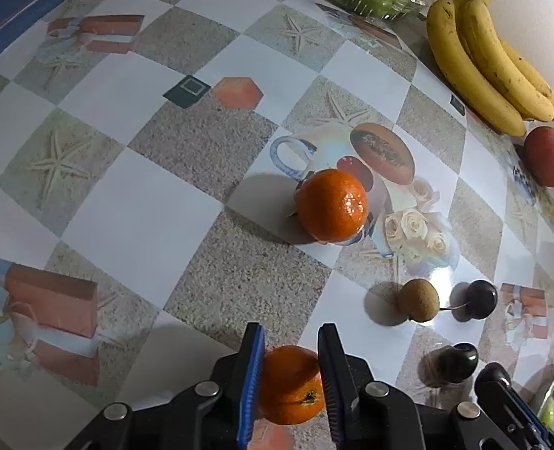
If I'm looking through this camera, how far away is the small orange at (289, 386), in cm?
10.6 centimetres
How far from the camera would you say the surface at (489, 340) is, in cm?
17.9 centimetres
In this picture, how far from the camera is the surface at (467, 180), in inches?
8.4 inches
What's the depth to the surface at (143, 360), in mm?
122 millimetres
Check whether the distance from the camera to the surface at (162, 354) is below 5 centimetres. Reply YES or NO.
NO
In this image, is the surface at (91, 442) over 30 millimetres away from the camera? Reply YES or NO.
YES
